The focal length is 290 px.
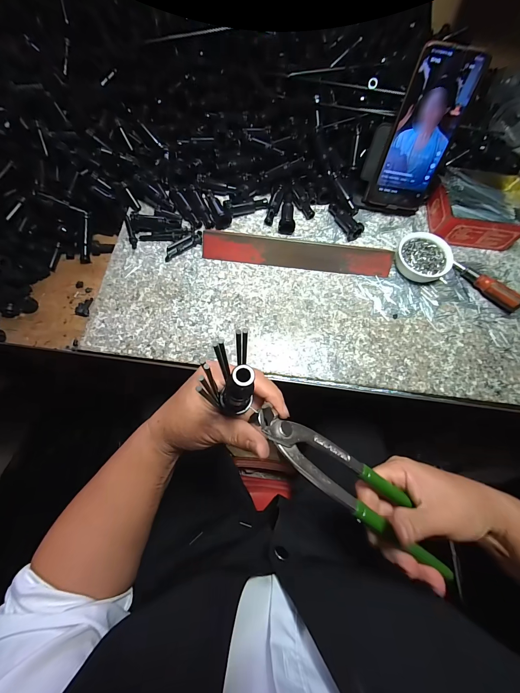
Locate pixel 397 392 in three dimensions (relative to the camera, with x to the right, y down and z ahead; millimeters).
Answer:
(168, 56, 349)

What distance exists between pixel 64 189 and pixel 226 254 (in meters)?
0.241

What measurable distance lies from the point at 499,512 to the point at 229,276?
36.9 centimetres

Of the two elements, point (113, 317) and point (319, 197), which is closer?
point (113, 317)

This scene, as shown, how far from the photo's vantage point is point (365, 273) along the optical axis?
0.404 m

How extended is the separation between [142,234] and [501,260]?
532 mm

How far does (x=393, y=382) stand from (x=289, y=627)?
257 millimetres

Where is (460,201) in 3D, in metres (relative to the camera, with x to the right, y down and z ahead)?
(0.295, -0.213, 0.420)

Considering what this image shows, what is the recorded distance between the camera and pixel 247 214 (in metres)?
0.433

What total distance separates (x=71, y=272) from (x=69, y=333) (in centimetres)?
9.9

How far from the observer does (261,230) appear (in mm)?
425

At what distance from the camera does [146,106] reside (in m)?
0.456

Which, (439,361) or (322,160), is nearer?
(439,361)

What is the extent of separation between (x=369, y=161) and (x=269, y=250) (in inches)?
7.61

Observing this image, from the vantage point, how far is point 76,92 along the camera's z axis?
0.405 m

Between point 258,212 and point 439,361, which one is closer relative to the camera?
point 439,361

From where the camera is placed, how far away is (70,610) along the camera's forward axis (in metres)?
0.225

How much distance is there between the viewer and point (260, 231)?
42.4 centimetres

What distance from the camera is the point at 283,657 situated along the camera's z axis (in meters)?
0.182

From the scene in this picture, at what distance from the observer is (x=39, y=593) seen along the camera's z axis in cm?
23.1

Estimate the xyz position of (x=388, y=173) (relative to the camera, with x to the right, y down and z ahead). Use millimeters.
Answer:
(181, -244, 403)
